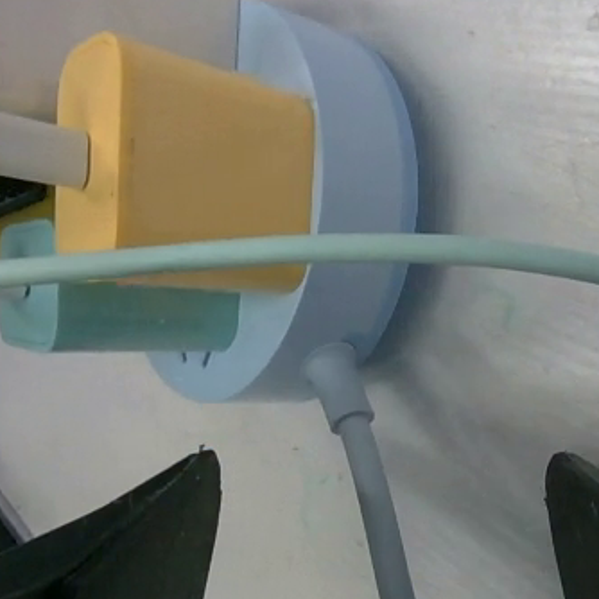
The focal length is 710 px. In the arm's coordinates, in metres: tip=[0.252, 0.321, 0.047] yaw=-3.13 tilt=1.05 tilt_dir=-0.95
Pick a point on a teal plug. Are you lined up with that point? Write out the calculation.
Teal plug: at (78, 316)
Where the gripper would land if lowered vertically: (382, 470)
Offset right in the picture ≈ -0.038 m
Offset up in the picture ≈ 0.032 m
Picture right, in the arm's axes = (cos(yaw), sin(yaw)) = (cos(-3.13), sin(-3.13)) = (-1.000, -0.012)
Picture up, in the arm's axes = (-sin(yaw), cos(yaw)) = (0.012, -1.000)
Move = offset right · picture right + offset up · picture up = -0.038 · (-1.000, -0.012) + 0.032 · (0.012, -1.000) = (0.038, -0.032) m
Goal = tip + move = (0.252, 0.321) + (0.038, -0.032) = (0.290, 0.289) m
Length of the move = √(0.038² + (-0.032)²) = 0.050 m
Lined up (within 0.02 m)? 0.050 ≥ 0.02, so no
